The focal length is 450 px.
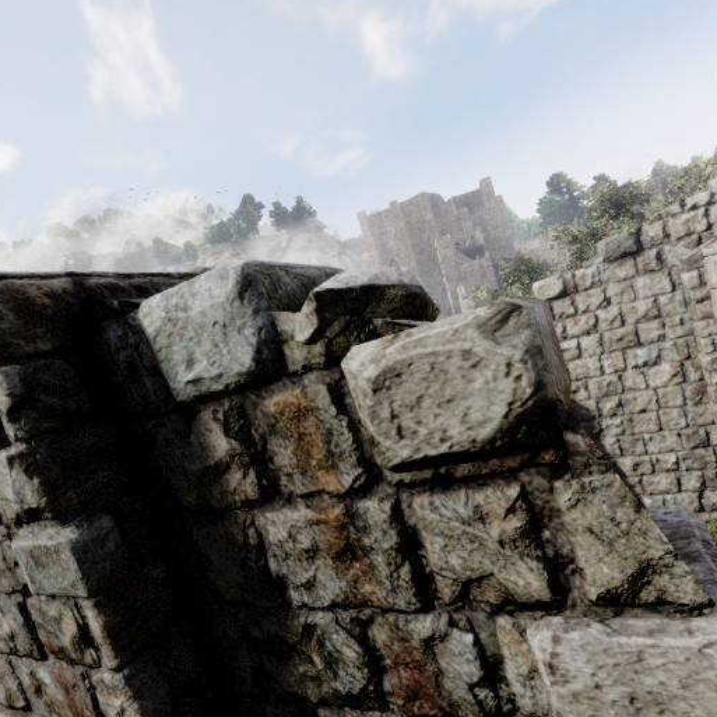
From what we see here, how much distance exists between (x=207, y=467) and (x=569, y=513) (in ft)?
4.69

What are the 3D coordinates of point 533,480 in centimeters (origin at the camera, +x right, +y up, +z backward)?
(54, -37, -134)

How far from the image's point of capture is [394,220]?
66456 millimetres

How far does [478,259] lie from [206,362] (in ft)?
190

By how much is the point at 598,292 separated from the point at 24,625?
33.5ft

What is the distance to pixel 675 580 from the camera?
48.1 inches

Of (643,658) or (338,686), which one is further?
(338,686)

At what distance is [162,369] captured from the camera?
189 cm

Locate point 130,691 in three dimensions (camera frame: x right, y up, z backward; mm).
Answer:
(-943, -1382, -1843)

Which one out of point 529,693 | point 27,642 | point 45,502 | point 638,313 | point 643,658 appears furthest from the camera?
point 638,313

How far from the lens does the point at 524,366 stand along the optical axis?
1.26m

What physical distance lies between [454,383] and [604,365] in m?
9.64

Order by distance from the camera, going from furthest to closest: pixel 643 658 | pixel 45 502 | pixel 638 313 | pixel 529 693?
pixel 638 313 → pixel 45 502 → pixel 529 693 → pixel 643 658

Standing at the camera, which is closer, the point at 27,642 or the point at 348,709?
the point at 348,709

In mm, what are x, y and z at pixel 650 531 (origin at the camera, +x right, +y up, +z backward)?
(831, -493, -1227)

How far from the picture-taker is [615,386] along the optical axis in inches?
375

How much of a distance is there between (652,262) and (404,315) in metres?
9.50

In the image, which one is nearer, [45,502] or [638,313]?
[45,502]

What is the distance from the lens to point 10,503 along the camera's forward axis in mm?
1914

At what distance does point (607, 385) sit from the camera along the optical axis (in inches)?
378

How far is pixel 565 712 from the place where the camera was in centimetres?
138

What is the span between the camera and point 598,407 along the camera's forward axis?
9753 millimetres

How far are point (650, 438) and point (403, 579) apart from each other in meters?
9.97
